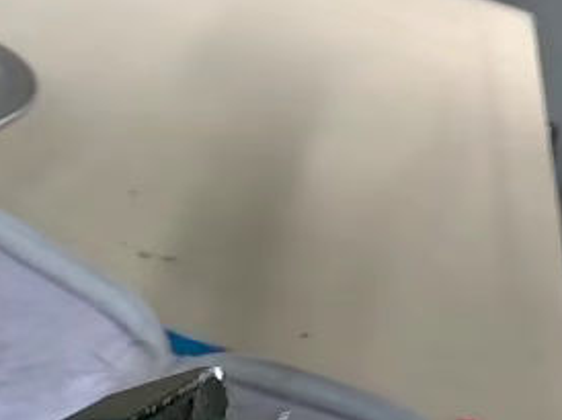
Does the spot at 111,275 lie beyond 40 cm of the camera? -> No
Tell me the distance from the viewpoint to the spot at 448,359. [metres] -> About 0.265 m
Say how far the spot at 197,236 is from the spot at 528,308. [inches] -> About 5.0 in
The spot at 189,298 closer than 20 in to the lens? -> Yes
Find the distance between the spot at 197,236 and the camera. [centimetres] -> About 30.6 cm
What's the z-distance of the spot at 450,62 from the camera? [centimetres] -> About 52.1 cm
